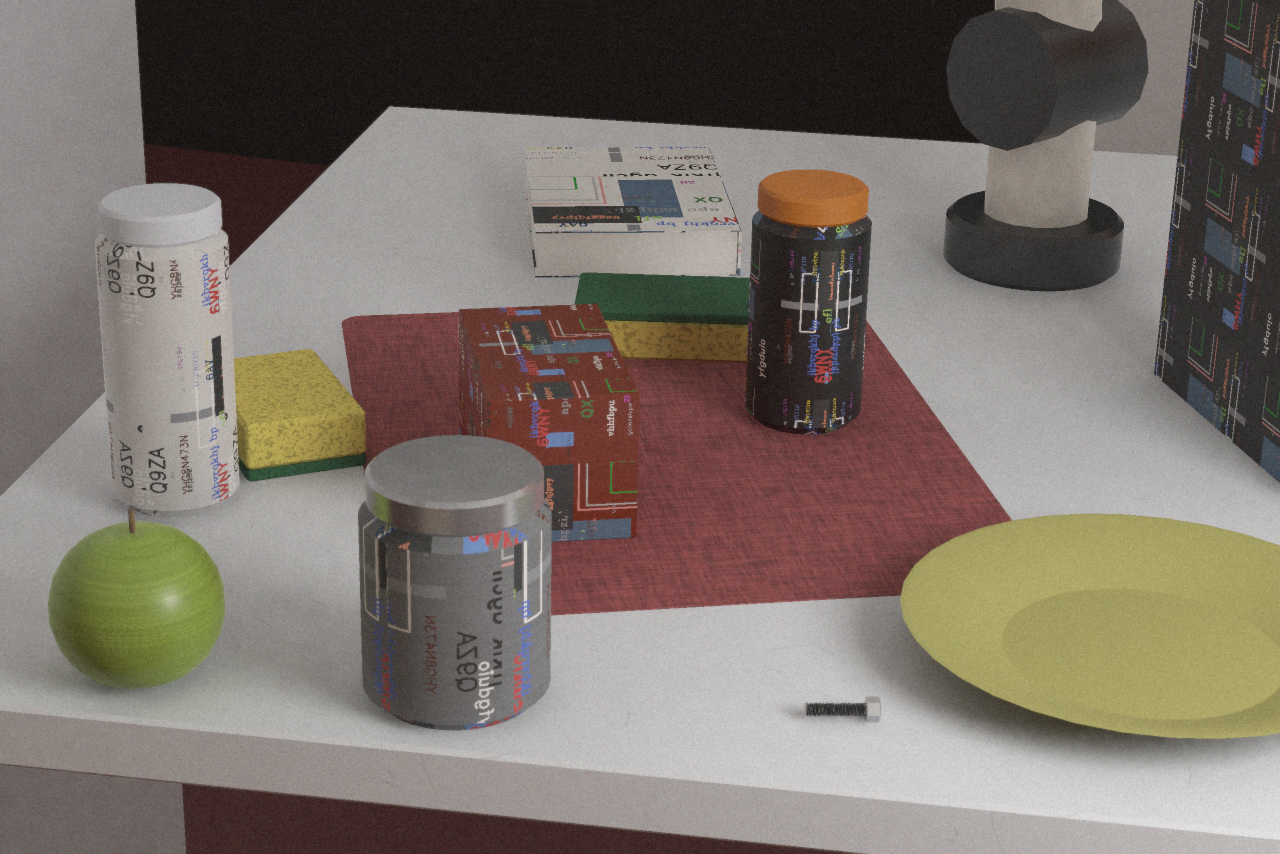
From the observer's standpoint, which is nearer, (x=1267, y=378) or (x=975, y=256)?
(x=1267, y=378)

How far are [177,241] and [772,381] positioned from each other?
1.076 feet

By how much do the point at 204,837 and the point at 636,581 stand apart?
1531 millimetres

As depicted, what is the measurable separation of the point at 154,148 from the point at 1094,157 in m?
3.393

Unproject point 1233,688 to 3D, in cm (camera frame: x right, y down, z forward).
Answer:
(25.1, 11.1, 102.8)

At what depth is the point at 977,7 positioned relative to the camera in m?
4.271

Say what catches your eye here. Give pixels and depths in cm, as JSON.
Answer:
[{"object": "bolt", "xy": [847, 709], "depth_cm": 100.2}]

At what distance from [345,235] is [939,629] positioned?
26.05 inches

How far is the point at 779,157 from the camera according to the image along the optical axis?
1774 mm

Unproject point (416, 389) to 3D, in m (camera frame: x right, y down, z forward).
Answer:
(-0.123, -0.021, 1.336)

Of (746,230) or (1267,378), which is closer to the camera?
(1267,378)

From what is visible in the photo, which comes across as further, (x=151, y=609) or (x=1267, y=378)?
(x=1267, y=378)

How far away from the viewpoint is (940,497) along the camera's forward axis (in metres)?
1.215

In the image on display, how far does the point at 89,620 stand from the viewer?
983 millimetres

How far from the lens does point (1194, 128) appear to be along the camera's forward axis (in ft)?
4.292

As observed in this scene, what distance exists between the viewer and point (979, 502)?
1211mm

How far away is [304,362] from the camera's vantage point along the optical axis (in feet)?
4.220

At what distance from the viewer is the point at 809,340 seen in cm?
126.1
